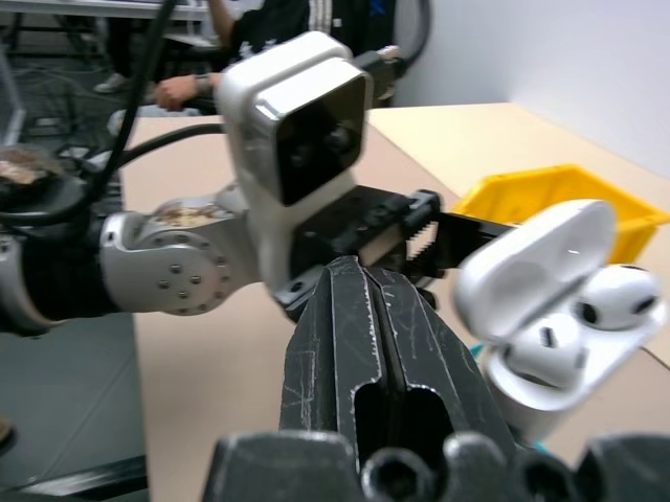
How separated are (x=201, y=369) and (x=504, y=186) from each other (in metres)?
0.351

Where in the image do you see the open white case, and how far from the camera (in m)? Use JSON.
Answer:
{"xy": [529, 393], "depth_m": 0.113}

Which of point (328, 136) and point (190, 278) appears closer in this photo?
point (328, 136)

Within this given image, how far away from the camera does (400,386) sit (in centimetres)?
6.0

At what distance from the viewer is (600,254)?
4.84 inches

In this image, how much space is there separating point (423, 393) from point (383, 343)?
10mm

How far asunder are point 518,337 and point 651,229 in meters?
0.405

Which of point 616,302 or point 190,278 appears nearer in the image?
point 616,302

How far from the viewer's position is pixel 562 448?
0.884 feet

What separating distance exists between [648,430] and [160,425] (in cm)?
33.4

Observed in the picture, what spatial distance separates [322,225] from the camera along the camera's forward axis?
161 millimetres

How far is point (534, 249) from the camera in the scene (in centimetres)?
10.7

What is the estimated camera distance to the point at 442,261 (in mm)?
190

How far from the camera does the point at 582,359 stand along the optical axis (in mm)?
110

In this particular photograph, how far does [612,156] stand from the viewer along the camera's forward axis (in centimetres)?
72.4

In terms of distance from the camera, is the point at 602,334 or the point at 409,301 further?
the point at 602,334

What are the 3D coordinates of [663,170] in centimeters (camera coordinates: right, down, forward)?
(53.7, -12.5, 65.7)

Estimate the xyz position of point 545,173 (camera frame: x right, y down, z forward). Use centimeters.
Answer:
(24.7, -8.6, 46.7)
